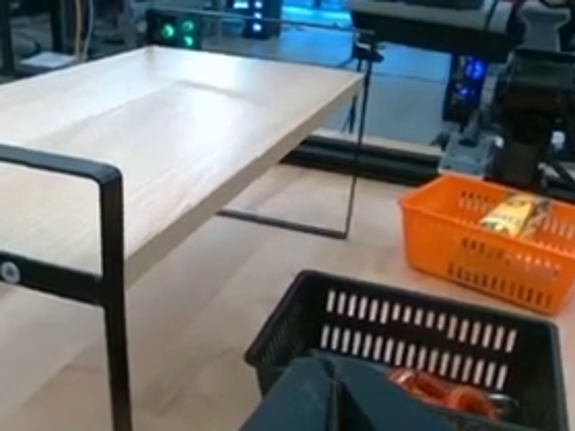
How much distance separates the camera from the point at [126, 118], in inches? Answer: ~15.0in.
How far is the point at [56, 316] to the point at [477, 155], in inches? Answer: ~21.9in.
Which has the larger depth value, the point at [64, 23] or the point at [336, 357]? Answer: The point at [64, 23].
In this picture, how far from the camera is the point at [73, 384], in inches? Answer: ~15.3in.
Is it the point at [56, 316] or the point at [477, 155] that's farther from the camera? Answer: The point at [477, 155].
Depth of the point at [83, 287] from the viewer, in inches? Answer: ~8.4in.
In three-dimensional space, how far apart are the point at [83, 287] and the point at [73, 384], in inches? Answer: ~7.9in.
